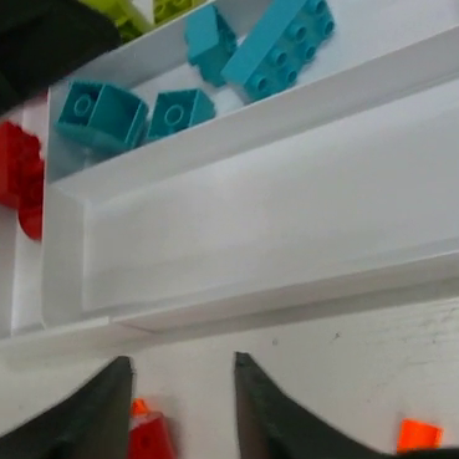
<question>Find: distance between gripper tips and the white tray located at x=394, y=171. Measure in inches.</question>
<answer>6.3</answer>
